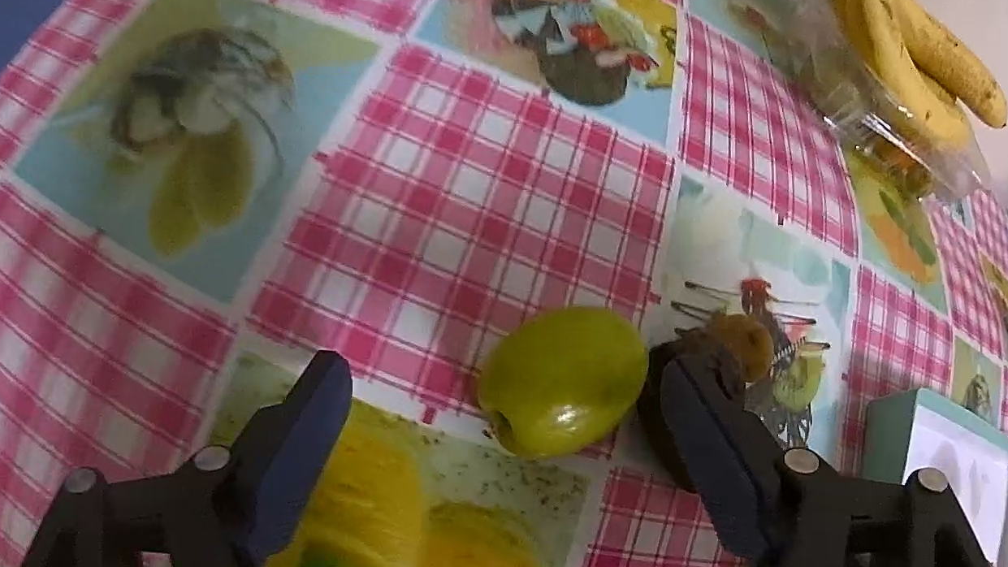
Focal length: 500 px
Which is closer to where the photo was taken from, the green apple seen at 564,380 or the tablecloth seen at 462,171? the green apple
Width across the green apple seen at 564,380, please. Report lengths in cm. approx. 4.8 cm
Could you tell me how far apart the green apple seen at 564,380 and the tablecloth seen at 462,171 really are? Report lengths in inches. approx. 3.3 in
